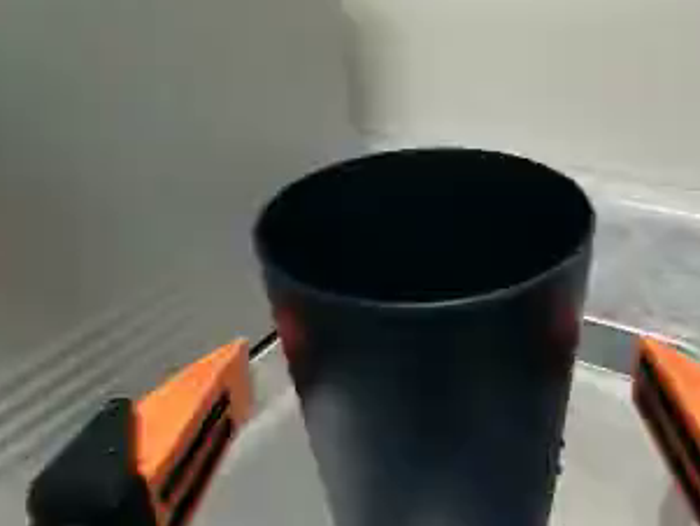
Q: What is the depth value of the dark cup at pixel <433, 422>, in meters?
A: Roughly 0.124 m.
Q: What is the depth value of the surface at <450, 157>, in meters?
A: Roughly 0.173 m.
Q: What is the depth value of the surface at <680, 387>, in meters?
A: Roughly 0.114 m.
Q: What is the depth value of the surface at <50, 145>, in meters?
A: Roughly 0.212 m.
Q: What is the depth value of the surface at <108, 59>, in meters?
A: Roughly 0.218 m.
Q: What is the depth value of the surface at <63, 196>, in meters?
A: Roughly 0.221 m.
